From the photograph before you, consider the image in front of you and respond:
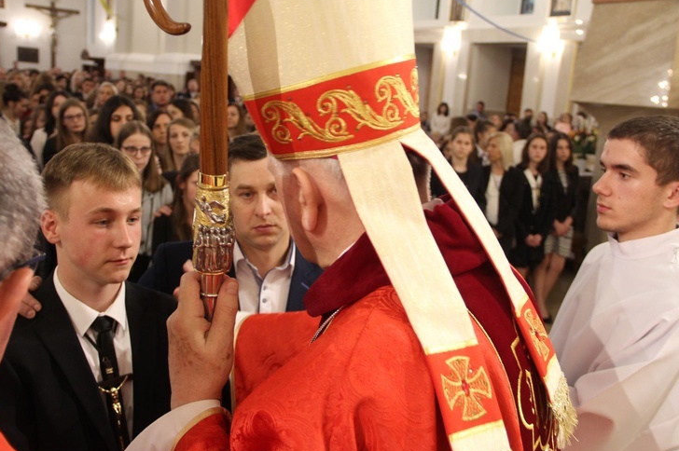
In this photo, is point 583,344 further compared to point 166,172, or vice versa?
point 166,172

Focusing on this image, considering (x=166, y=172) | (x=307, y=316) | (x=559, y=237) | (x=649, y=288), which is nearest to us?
(x=307, y=316)

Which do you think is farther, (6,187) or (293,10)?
(293,10)

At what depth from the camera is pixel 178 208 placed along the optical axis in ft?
11.6

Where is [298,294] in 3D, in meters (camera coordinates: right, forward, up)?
(-0.15, 2.34, -0.26)

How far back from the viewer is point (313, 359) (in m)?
1.14

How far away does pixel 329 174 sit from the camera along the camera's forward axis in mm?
1282

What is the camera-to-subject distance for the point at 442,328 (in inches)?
45.2

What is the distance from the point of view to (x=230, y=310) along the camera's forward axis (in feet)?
4.25

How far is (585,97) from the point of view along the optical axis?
450 cm

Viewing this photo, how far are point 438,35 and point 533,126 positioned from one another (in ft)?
23.0

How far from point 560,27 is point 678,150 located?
14.0 meters

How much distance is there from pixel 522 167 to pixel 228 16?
16.2ft

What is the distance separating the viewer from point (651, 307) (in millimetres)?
2017

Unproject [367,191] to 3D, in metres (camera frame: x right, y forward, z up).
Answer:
(0.05, 1.22, 0.07)

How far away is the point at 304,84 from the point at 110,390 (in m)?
0.96

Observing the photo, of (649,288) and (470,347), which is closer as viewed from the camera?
(470,347)

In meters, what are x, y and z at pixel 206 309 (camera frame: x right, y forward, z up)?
(-0.28, 1.32, -0.18)

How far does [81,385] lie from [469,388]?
100 cm

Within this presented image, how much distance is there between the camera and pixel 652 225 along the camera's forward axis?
219cm

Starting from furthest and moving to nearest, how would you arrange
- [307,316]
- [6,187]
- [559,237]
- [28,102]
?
[28,102]
[559,237]
[307,316]
[6,187]

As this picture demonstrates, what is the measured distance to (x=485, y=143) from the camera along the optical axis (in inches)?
281

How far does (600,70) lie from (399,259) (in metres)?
3.83
